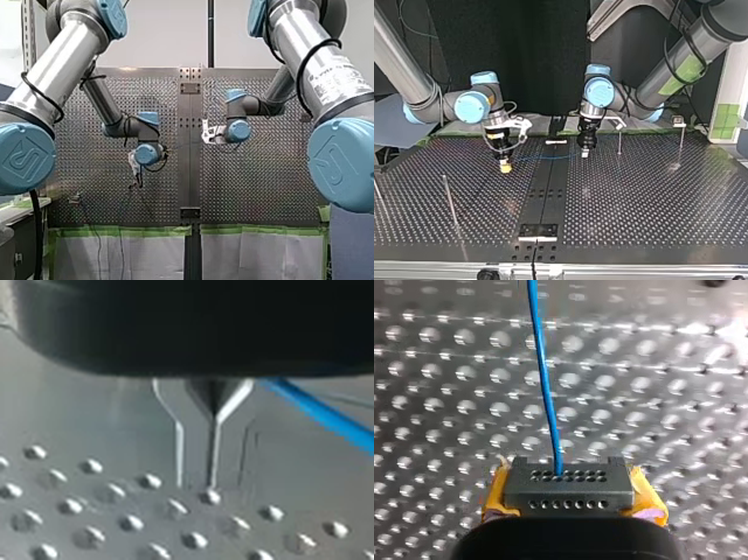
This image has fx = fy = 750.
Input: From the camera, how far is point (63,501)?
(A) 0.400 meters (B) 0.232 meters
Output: B
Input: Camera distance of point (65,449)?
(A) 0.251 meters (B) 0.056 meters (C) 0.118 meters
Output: A
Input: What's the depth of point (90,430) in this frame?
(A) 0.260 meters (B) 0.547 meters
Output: A
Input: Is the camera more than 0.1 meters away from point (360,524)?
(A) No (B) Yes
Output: B
